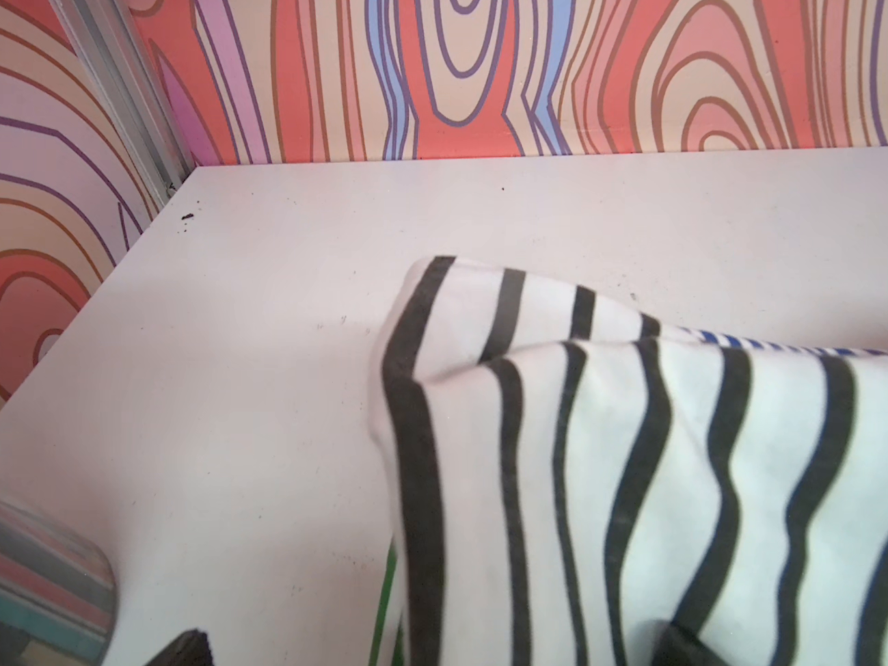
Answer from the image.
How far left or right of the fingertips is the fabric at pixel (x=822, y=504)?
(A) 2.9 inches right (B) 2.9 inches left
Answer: A
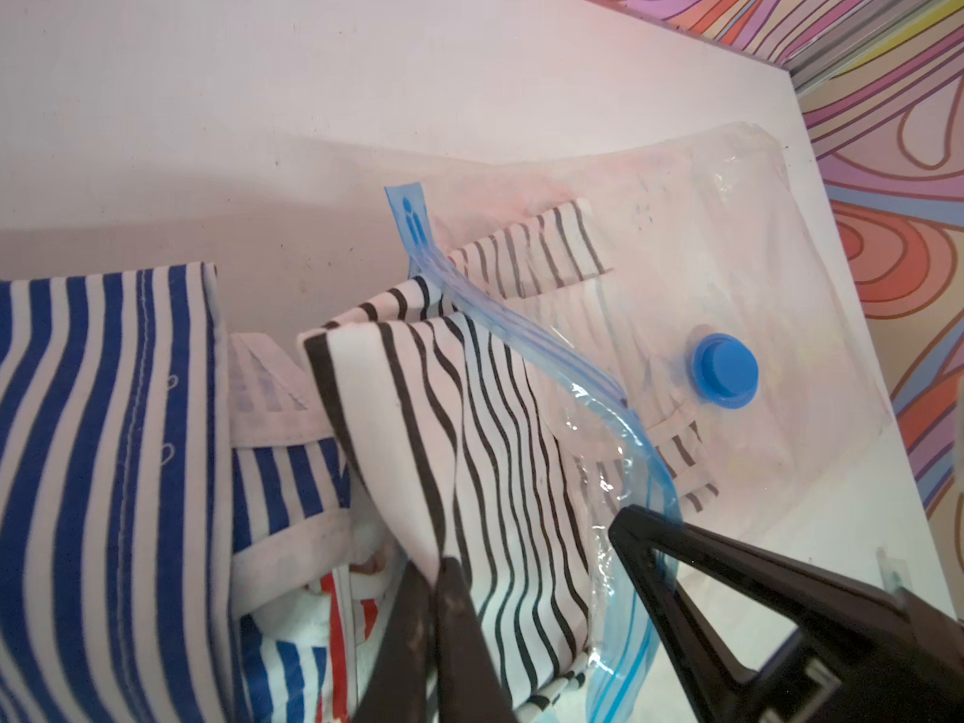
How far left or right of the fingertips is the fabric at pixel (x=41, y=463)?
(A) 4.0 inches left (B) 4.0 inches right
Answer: A
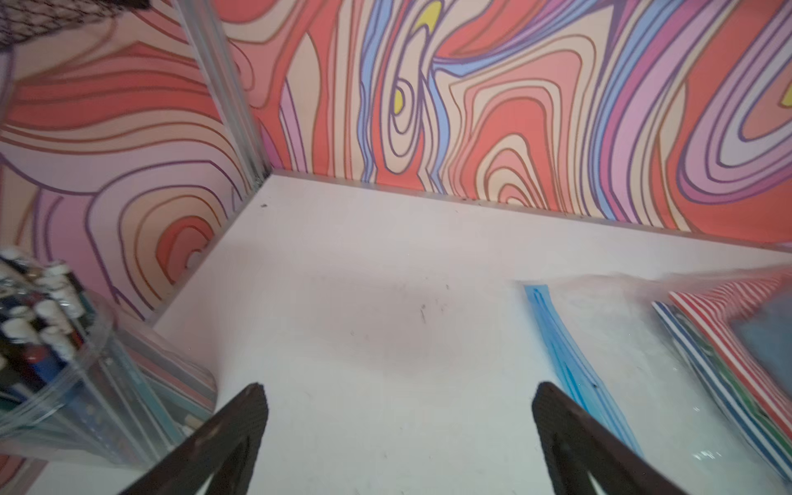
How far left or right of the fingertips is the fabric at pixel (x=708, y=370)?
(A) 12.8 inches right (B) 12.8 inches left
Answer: A
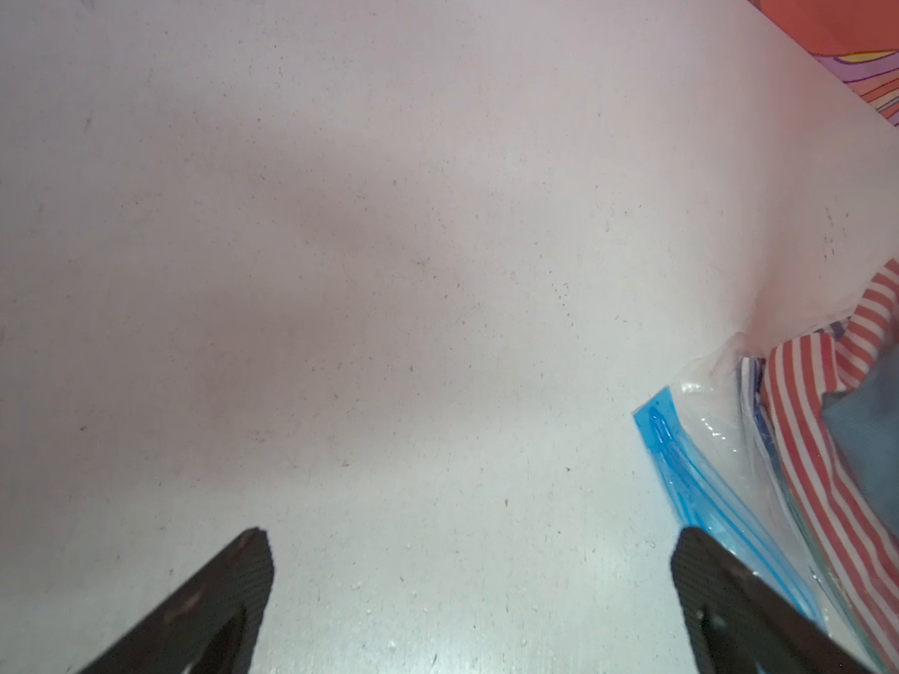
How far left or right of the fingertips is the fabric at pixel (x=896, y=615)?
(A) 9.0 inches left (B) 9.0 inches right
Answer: B
